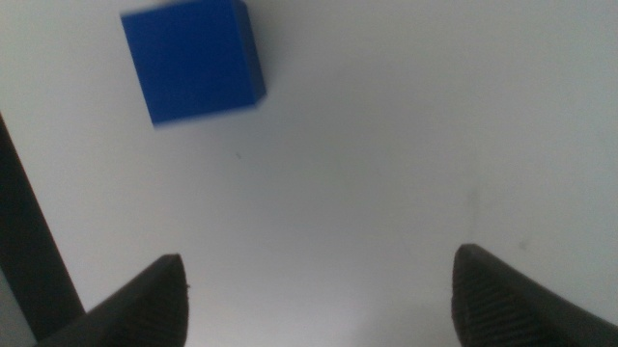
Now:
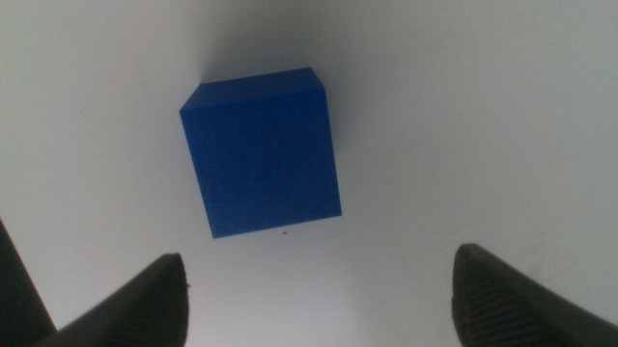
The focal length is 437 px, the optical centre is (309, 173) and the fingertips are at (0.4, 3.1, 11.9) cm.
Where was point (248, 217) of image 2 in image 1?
[178, 103]
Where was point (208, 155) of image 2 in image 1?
[143, 51]
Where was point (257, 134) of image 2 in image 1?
[180, 34]
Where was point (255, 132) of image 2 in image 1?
[178, 32]
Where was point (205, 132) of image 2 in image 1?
[140, 32]
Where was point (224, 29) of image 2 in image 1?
out of view
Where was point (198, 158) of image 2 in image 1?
[135, 52]
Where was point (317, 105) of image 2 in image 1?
[232, 13]
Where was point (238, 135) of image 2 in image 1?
[166, 34]
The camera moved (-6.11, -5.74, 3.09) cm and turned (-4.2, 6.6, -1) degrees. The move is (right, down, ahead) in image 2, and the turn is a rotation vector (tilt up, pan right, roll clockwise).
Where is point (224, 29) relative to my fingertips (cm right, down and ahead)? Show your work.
In image 1: out of view, so can't triangulate
Depth ≈ 17.3 cm
Right of the camera = (x - centre x) × depth / focal length = (224 - 309) × 17.3 / 437 = -3.4 cm
Down from the camera = (y - centre y) × depth / focal length = (29 - 173) × 17.3 / 437 = -5.7 cm
From the fingertips = (right, down, depth) - fingertips = (-3.4, -5.7, 17.3) - (0.4, 3.1, 11.9) = (-3.8, -8.8, 5.4) cm
Between the fingers? no
